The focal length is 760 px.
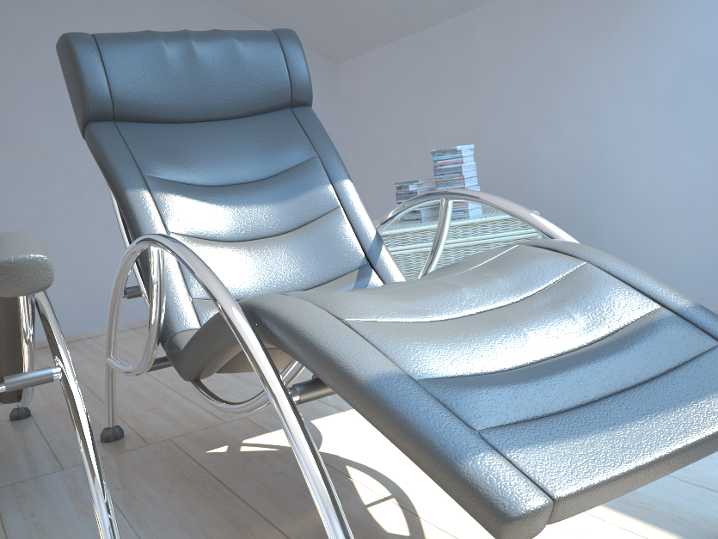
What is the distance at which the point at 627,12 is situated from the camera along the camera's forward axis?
310cm

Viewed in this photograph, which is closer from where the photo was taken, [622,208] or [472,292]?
[472,292]

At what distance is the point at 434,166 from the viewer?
3.09 meters

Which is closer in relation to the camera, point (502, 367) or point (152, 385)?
point (502, 367)

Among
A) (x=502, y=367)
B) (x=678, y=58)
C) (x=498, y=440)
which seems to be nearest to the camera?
(x=498, y=440)

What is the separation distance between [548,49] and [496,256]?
7.43 ft

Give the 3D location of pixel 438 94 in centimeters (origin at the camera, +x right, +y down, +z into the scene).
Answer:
(45, -99, 430)

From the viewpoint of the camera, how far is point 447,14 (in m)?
4.04

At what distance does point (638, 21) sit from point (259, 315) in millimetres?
2480

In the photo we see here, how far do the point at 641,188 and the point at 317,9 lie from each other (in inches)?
88.6

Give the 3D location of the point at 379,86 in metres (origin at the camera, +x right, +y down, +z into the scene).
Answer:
(0.13, -1.16, 4.80)

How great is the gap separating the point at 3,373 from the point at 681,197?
2515mm

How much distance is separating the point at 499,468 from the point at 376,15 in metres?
3.79

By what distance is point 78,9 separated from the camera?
4379mm

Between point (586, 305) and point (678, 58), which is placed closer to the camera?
point (586, 305)

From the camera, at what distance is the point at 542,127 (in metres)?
3.64

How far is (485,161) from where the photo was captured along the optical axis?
4045mm

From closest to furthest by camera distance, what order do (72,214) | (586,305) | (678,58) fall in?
(586,305) → (678,58) → (72,214)

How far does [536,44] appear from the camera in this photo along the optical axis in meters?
3.57

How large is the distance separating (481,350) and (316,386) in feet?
0.84

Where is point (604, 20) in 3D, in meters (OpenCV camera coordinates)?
(1.04, -1.06, 3.21)

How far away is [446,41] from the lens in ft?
13.6

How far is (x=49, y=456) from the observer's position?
94.2 inches
